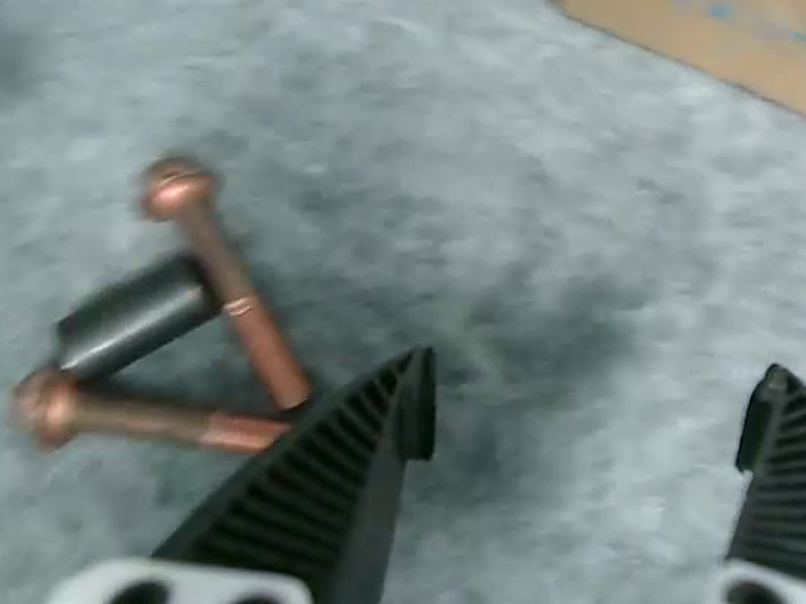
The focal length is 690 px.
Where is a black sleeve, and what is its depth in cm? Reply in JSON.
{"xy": [133, 314], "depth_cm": 16.4}
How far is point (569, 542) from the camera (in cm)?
15.2
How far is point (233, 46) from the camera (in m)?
0.21
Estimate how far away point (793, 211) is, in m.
0.18
